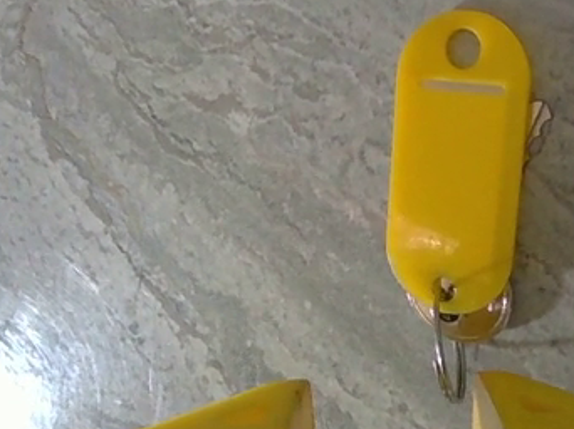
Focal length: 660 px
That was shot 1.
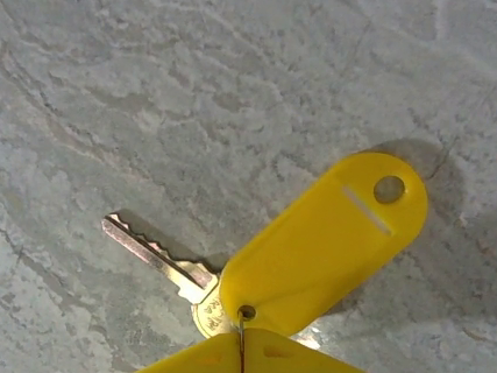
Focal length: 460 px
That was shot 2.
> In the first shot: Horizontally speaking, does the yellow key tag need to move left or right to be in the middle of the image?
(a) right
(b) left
b
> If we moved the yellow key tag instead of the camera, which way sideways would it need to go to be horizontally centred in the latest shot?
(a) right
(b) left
b
